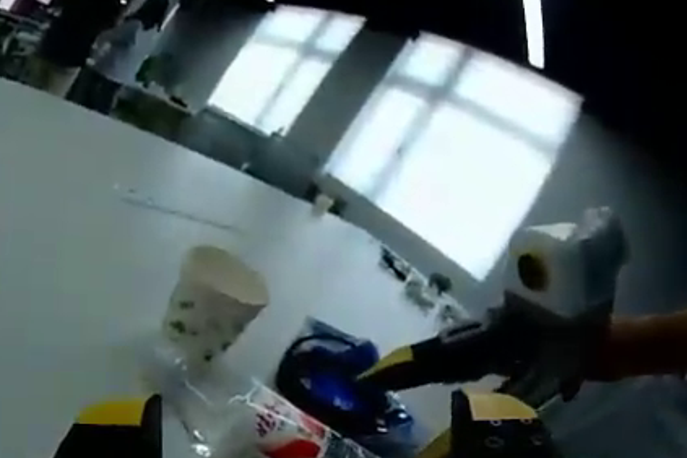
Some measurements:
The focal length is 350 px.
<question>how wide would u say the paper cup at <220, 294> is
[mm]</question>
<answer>55 millimetres or so.</answer>
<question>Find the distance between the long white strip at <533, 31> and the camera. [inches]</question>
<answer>It's 62.6 inches away.</answer>
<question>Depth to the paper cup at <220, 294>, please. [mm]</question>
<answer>I'd say 212 millimetres.</answer>
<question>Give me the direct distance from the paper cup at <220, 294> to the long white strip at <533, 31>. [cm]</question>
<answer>Roughly 267.8 centimetres.</answer>
